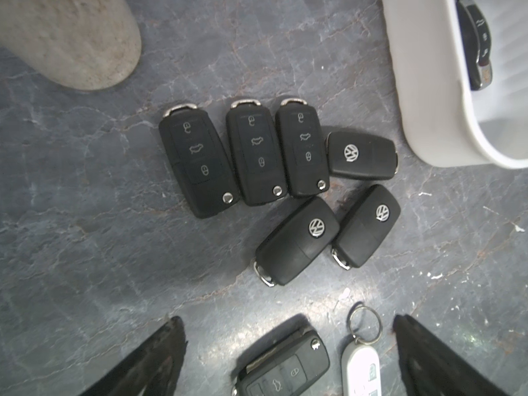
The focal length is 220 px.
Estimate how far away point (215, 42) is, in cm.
16.1
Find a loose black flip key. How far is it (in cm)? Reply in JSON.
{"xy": [283, 363], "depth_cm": 15.0}
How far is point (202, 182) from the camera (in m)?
0.138
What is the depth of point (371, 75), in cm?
19.7
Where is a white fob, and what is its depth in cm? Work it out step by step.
Position in the image: (361, 366)
Edges: (341, 369), (379, 369)
Apparent size = 379 - 341 = 38 px
Physical size: about 3.2 cm
Depth = focal length * physical size / apparent size = 220 * 3.2 / 38 = 18.5 cm
